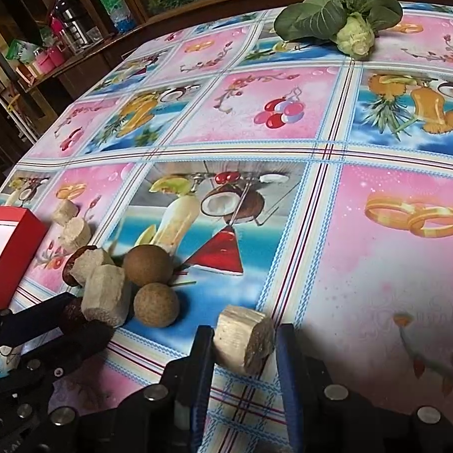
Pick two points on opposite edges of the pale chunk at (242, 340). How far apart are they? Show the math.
Real span ≈ 2.4 cm
Endpoints: (235, 371), (250, 309)
Span in the image = √((250 − 235)² + (371 − 309)²) = 64 px
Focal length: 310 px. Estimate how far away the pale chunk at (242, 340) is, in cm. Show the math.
Distance = focal length × real span / span in the image = 310 × 2.4 / 64 = 11.6 cm
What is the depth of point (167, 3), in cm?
97.3
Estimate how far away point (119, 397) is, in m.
0.134
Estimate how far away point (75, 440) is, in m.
0.057
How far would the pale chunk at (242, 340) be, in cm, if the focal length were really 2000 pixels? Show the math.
Distance = focal length × real span / span in the image = 2000 × 2.4 / 64 = 75.0 cm
